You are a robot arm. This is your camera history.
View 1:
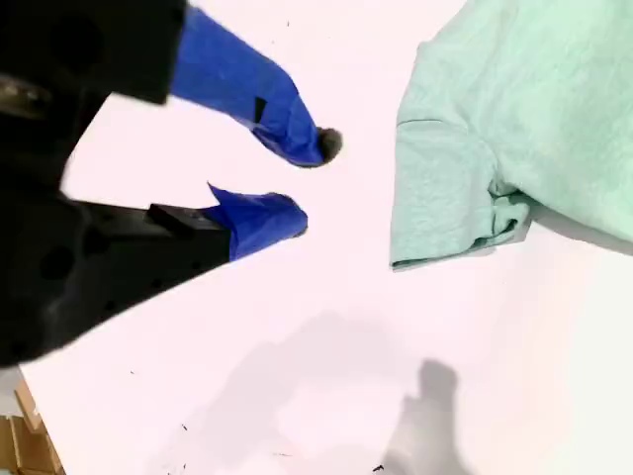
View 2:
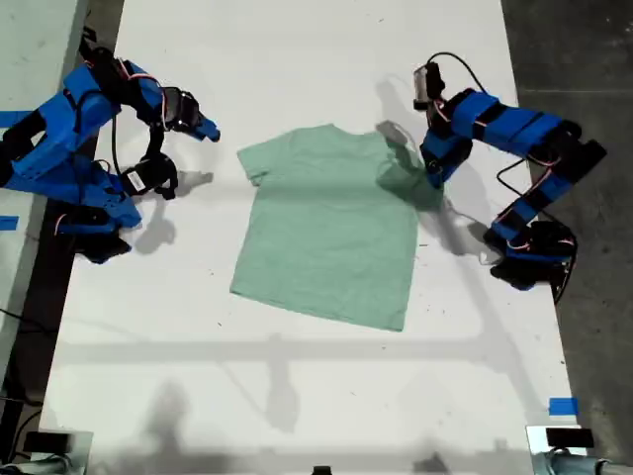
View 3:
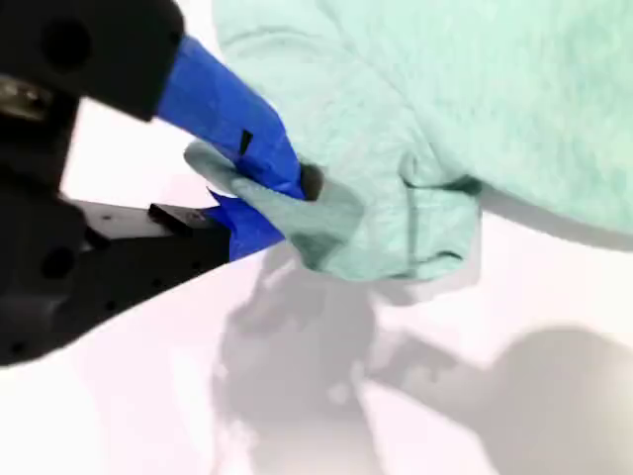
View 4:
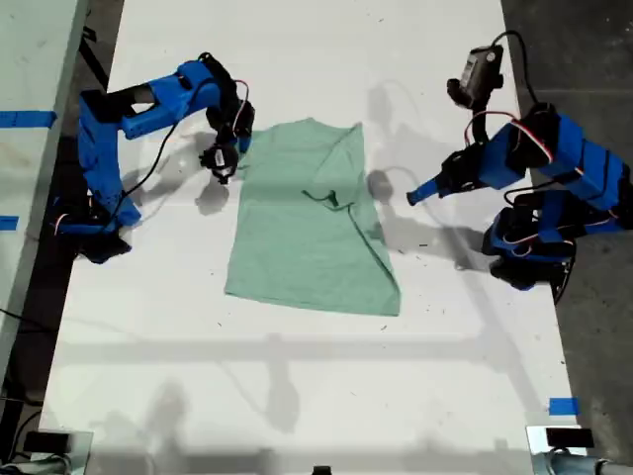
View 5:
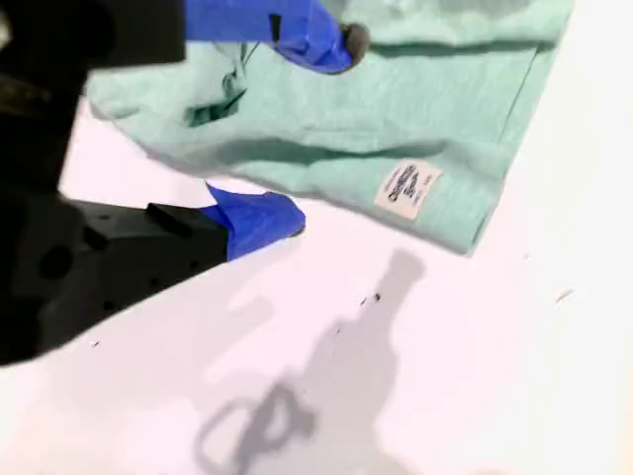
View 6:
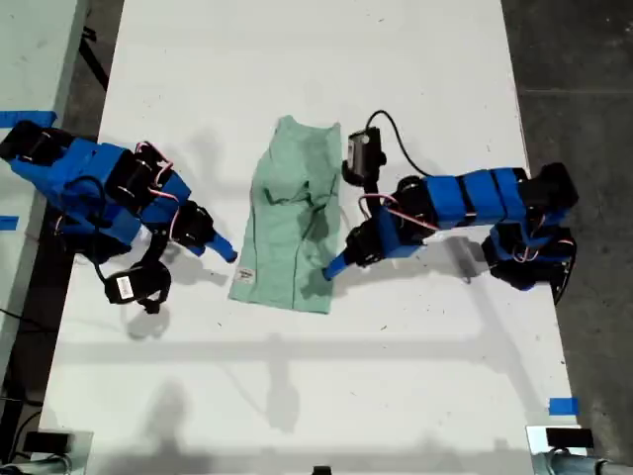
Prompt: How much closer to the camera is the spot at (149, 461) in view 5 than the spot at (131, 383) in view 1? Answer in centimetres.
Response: 8.2

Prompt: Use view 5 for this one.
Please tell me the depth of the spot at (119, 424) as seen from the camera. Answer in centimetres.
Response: 23.3

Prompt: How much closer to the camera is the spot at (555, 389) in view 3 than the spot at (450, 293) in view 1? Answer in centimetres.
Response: 8.3

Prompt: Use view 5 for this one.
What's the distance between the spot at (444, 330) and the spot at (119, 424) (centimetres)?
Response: 18.8

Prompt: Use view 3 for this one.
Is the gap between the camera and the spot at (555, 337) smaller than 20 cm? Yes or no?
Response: yes

